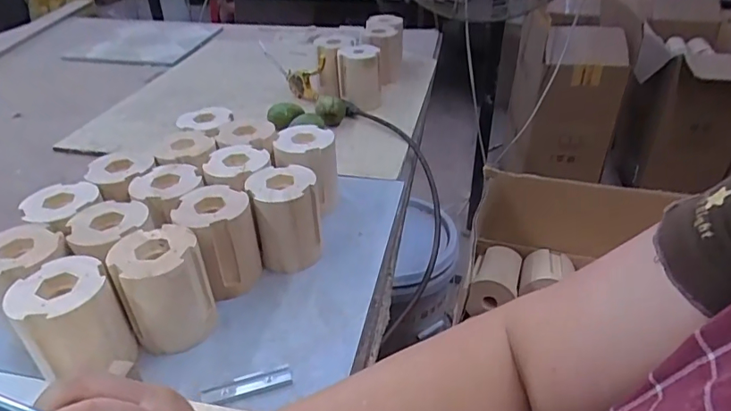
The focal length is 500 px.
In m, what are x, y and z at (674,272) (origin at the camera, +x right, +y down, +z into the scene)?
(0.136, 0.029, 0.221)

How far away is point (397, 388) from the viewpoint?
29.3 cm

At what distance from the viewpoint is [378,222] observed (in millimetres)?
663

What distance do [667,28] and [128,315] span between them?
6.412 feet

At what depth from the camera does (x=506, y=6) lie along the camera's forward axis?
1.158m

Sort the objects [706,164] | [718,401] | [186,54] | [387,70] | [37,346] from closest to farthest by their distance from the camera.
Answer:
1. [718,401]
2. [37,346]
3. [387,70]
4. [186,54]
5. [706,164]

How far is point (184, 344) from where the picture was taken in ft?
1.602

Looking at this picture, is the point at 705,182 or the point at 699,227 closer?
the point at 699,227

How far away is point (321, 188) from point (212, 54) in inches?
30.84

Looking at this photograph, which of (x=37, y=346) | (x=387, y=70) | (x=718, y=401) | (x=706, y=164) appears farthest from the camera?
(x=706, y=164)

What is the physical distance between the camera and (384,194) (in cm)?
71.0

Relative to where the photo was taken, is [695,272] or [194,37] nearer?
[695,272]

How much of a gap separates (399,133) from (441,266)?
338 mm

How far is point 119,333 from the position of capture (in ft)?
1.478

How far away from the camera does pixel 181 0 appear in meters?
2.087

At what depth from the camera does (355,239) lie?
62.7cm

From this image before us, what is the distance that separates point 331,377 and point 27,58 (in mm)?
1202

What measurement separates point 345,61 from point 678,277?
2.615 feet

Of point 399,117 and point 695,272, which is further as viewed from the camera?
point 399,117

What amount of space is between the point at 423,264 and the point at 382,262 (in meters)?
0.423

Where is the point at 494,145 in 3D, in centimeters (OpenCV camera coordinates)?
(55.2, -25.8, 214.9)

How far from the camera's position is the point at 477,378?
0.294m

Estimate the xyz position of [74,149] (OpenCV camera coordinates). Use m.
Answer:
(-0.495, -0.095, 0.857)
